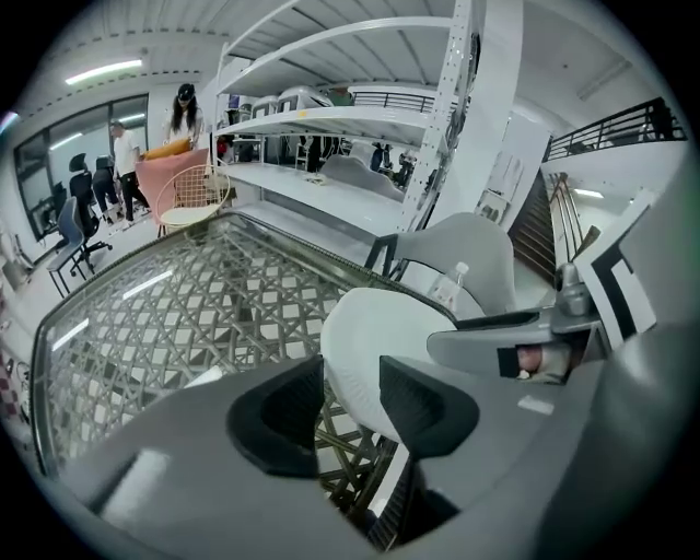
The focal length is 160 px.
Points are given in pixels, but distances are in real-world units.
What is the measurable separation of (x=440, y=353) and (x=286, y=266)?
0.261 m

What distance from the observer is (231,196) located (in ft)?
7.622

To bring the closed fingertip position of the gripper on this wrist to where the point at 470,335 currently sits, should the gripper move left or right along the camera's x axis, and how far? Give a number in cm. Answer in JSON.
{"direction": "right", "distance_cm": 7.6}

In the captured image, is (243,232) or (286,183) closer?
(243,232)

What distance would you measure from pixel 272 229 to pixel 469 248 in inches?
25.87

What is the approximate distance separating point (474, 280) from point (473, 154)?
0.697 metres

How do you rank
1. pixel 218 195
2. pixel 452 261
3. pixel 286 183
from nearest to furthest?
pixel 452 261, pixel 286 183, pixel 218 195

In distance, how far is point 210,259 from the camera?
0.858ft

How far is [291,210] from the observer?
1794 millimetres

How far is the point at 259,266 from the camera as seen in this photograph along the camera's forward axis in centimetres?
27.1

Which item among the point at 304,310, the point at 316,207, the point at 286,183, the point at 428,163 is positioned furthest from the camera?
the point at 286,183

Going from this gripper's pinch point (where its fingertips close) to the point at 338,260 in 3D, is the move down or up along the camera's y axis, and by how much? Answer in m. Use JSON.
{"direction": "up", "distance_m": 0.082}

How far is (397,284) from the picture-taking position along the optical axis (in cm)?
28.6

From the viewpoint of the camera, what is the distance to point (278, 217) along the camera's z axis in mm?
1616

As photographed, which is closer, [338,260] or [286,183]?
[338,260]

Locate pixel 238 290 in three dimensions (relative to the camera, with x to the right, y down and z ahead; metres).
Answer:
(-0.166, 0.023, 0.222)

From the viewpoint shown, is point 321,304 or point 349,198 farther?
point 349,198

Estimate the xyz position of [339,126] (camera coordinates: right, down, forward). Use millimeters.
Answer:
(-55, -955, 832)

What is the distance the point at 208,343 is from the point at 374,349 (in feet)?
0.631

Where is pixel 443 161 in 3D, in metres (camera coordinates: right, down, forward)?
(0.581, -0.698, 0.798)

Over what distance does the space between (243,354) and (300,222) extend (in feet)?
5.252

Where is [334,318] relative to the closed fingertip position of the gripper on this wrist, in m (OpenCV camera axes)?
(-0.019, -0.021, 0.010)

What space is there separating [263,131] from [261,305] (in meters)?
1.796

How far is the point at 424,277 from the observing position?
1.112 metres

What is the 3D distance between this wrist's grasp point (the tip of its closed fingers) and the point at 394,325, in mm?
41

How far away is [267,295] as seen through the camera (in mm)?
225

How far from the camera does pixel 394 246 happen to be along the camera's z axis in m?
0.572
